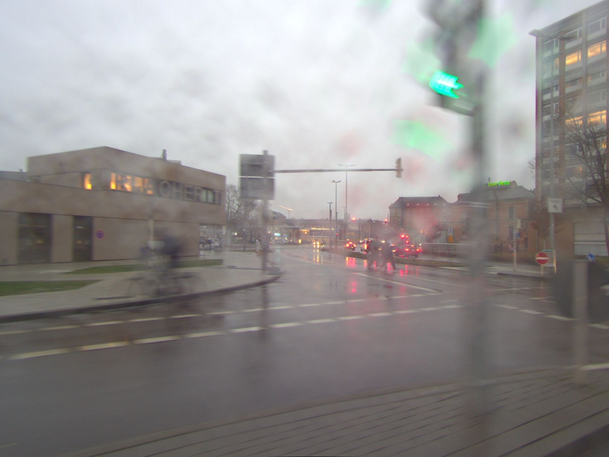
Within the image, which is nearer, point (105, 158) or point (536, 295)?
point (536, 295)

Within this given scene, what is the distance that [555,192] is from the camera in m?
19.1

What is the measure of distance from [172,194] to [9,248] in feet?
40.0

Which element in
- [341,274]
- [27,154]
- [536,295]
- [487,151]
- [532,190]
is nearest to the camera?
[487,151]

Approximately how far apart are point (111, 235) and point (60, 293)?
58.7 feet

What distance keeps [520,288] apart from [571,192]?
552 cm

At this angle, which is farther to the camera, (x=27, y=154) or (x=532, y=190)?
(x=27, y=154)

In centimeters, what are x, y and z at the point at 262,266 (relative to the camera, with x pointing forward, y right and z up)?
(2001, -221, -197)

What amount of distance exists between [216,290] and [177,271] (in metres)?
2.58

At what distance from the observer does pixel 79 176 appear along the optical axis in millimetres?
27142

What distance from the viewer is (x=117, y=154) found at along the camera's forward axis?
88.3 ft

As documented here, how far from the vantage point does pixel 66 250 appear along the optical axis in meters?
23.8

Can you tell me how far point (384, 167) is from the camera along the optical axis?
21.8 m

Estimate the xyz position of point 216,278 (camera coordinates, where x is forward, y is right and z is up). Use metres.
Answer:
(13.48, -3.13, -1.74)

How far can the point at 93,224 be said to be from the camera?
83.0 feet

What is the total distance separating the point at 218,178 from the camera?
120 ft

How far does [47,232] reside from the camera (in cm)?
2298

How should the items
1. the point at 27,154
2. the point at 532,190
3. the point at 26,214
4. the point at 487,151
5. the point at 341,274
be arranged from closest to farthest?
the point at 487,151 → the point at 532,190 → the point at 26,214 → the point at 27,154 → the point at 341,274

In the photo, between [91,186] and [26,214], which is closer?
[26,214]

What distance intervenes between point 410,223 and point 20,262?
67.7 m

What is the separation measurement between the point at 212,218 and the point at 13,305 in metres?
27.9

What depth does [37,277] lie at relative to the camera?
15.2 m

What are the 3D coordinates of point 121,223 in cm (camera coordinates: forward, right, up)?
(2714, -1306, 34)
